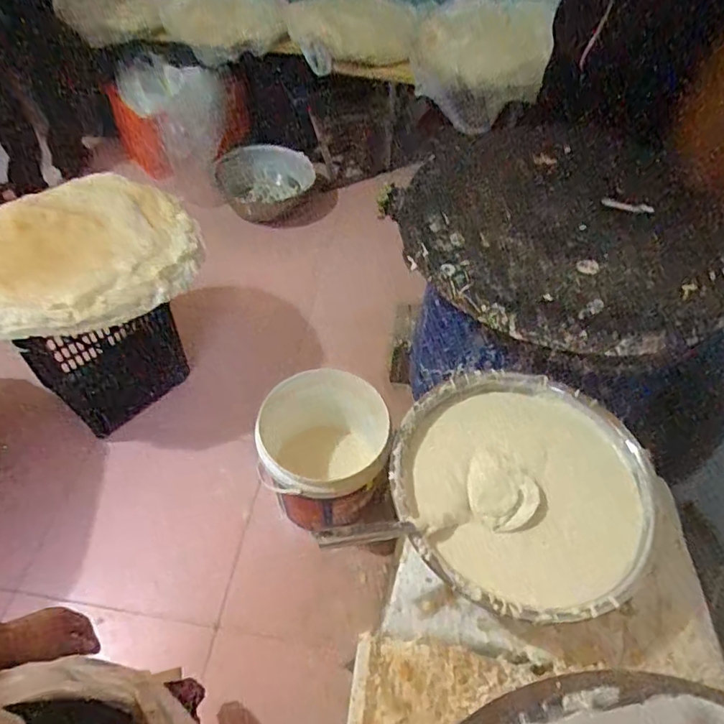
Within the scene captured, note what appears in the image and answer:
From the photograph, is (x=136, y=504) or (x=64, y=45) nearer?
(x=136, y=504)

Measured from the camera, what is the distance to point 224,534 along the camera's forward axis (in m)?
1.445

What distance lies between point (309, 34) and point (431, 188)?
3.326 feet

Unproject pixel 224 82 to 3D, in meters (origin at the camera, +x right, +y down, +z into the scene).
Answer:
(-0.521, -1.060, 2.092)

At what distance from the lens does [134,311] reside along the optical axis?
3.964 feet

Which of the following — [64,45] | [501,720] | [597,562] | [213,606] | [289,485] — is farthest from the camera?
[64,45]

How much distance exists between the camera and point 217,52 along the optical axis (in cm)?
187.8

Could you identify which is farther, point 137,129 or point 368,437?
point 137,129

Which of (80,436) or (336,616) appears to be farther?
(80,436)

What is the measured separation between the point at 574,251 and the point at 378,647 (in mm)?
709

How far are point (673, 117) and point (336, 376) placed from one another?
0.881 metres

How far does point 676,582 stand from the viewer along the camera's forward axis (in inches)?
32.57

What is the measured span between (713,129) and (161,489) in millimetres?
1469

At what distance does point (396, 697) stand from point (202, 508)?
0.893 m

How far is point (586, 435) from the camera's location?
86.7cm

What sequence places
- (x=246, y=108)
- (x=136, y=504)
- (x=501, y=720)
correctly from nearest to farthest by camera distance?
(x=501, y=720), (x=136, y=504), (x=246, y=108)

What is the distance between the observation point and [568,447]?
865 mm

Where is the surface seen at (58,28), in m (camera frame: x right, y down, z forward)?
(-0.972, -1.068, 1.768)

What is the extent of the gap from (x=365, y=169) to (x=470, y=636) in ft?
6.539

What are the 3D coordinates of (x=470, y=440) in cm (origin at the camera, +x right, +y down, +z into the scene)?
(17.0, 12.3, 86.1)

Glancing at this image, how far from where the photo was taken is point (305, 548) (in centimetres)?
140.0

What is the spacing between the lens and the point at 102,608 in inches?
51.56

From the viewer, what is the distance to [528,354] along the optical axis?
3.079ft
